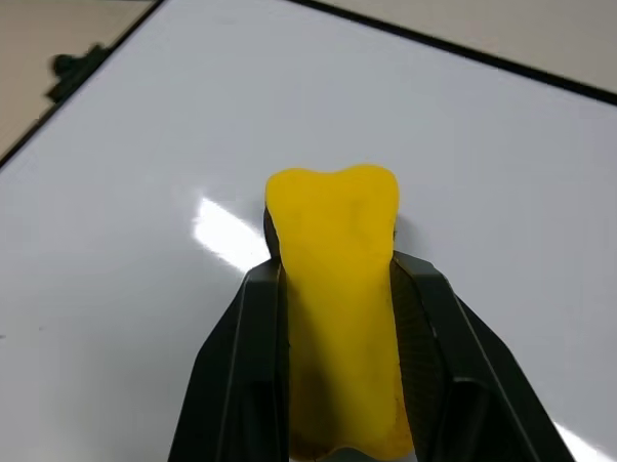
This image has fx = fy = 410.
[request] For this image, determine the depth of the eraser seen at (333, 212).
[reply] 9.9 cm
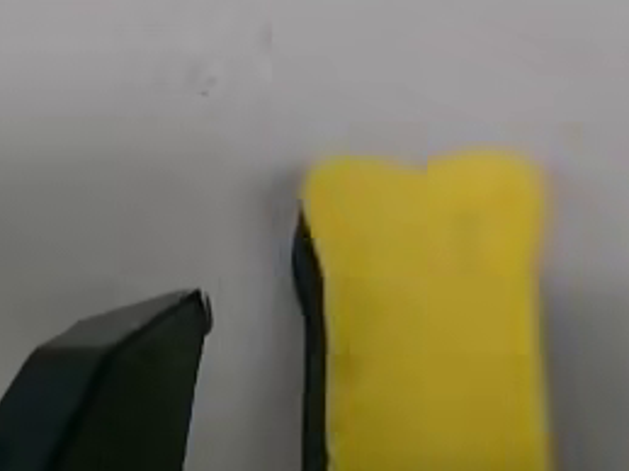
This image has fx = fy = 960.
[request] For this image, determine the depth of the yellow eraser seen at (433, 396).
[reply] 12.5 cm
